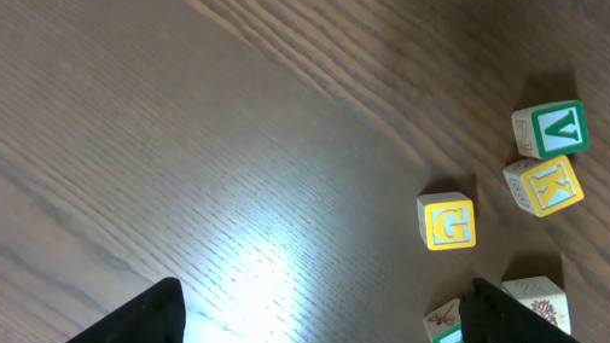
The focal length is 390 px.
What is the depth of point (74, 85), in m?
0.286
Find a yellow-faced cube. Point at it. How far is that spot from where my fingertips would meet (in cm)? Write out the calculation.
Where the fingertips would meet: at (315, 301), depth ~ 9.5 cm
Yellow-faced cube: at (542, 181), depth ~ 23.7 cm
Ahead = object depth - fingertip depth = 23.7 - 9.5 = 14.2 cm
Right of the fingertips ~ 13.7 cm
Down from the fingertips ~ -2.2 cm
Total distance = sqrt(ahead**2 + right**2 + down**2) = sqrt(14.2**2 + 13.7**2 + (-2.2)**2) = 19.9 cm
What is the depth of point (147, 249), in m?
0.294
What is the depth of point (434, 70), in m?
0.265
